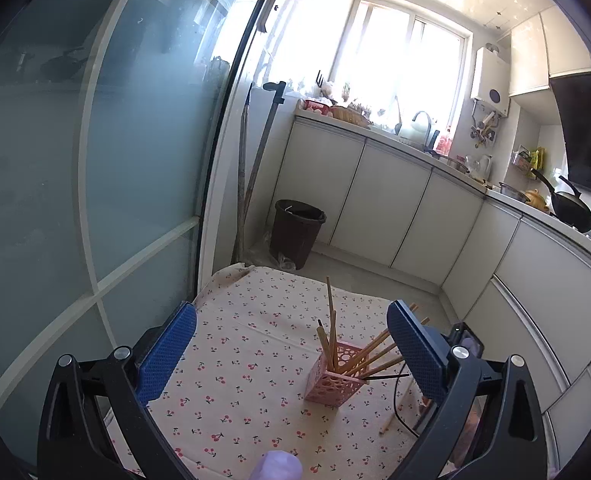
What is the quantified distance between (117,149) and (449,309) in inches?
61.30

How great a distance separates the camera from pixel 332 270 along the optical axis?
4.321 feet

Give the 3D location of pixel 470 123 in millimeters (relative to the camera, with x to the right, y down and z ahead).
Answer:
(1390, -919, 1310)

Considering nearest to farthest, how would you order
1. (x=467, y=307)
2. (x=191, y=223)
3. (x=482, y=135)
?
1. (x=191, y=223)
2. (x=467, y=307)
3. (x=482, y=135)

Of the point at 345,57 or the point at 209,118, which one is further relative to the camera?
the point at 345,57

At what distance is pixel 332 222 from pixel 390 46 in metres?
1.626

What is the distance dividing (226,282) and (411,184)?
106.4 centimetres

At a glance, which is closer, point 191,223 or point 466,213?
point 191,223

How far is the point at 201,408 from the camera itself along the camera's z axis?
271 mm

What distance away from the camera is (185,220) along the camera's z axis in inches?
15.55

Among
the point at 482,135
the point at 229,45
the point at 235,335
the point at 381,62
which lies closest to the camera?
the point at 229,45

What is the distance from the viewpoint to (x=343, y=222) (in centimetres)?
131.5

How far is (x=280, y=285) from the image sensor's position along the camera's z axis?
623 millimetres

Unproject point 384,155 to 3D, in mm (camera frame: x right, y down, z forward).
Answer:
(470, -446, 1127)

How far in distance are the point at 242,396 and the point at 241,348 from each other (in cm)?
10.4

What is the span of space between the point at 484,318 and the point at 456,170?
0.786 m

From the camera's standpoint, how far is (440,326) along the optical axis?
1.061 m

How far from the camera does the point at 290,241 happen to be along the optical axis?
3.652 ft

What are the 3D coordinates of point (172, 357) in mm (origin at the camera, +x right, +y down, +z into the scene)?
(-51, 49, 80)

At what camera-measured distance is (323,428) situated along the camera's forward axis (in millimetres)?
291

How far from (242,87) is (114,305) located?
410 mm

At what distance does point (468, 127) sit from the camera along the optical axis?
133.3cm
